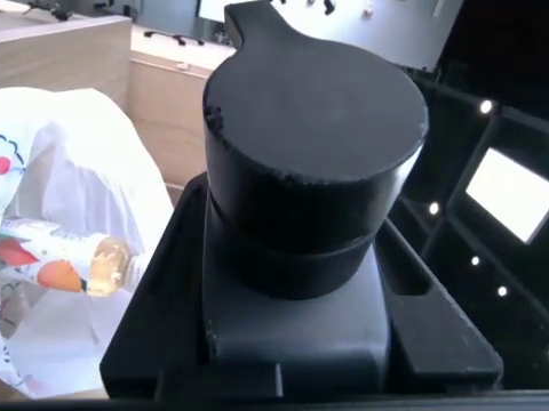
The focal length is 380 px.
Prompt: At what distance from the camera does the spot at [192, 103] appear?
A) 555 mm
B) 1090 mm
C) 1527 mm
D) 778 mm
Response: D)

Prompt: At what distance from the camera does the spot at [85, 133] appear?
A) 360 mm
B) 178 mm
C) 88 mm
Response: A)

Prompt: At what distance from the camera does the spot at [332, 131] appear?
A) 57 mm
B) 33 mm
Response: A)

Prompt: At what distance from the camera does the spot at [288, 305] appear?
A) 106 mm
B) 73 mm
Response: B)

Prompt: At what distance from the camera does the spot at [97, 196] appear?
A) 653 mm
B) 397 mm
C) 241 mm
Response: B)

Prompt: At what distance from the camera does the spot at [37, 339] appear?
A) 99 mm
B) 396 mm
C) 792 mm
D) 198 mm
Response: B)

